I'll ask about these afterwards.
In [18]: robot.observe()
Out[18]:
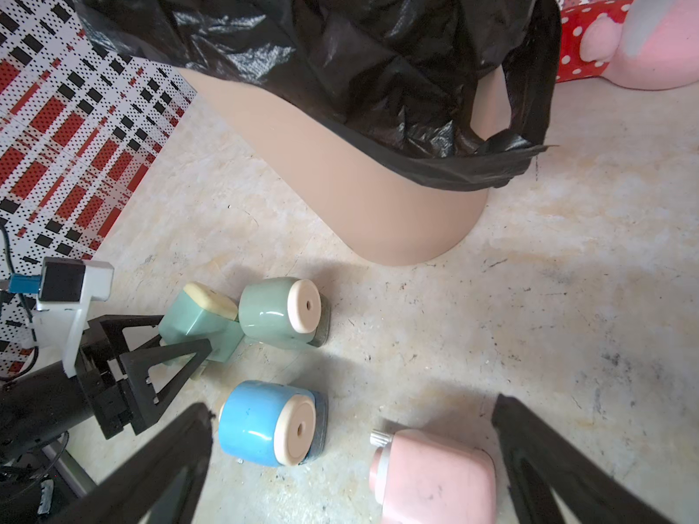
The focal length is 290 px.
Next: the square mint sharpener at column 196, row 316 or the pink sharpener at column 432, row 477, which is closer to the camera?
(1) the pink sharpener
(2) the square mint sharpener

(1) the pink sharpener

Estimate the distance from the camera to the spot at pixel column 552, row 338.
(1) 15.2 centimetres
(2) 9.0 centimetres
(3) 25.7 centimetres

(3) 25.7 centimetres

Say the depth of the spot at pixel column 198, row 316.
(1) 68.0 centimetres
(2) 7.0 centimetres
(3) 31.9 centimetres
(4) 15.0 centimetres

(3) 31.9 centimetres

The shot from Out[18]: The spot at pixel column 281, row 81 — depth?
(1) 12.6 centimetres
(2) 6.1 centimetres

(1) 12.6 centimetres

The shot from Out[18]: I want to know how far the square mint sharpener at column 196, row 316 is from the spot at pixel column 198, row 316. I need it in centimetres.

0.2 centimetres.

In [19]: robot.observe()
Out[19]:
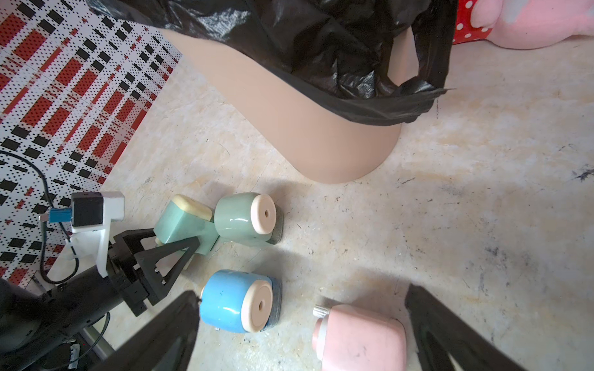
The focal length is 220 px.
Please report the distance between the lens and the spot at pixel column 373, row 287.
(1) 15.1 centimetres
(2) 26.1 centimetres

(2) 26.1 centimetres

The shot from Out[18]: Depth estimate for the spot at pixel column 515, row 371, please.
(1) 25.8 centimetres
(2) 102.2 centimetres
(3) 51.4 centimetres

(1) 25.8 centimetres

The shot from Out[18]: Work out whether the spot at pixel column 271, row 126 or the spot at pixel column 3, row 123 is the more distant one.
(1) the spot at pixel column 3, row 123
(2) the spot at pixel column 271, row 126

(1) the spot at pixel column 3, row 123

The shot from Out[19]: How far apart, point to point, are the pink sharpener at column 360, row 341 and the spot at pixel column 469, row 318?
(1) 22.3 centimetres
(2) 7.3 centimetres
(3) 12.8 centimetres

(3) 12.8 centimetres

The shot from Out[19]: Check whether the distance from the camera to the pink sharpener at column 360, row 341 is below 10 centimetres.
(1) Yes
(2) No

(2) No

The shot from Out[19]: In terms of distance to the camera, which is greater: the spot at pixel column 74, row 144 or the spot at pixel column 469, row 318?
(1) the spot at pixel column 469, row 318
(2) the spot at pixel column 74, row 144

(2) the spot at pixel column 74, row 144

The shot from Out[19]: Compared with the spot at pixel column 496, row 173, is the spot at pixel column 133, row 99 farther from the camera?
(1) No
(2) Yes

(2) Yes

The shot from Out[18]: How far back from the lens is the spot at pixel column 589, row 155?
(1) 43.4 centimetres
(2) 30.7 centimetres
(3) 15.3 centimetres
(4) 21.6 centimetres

(2) 30.7 centimetres

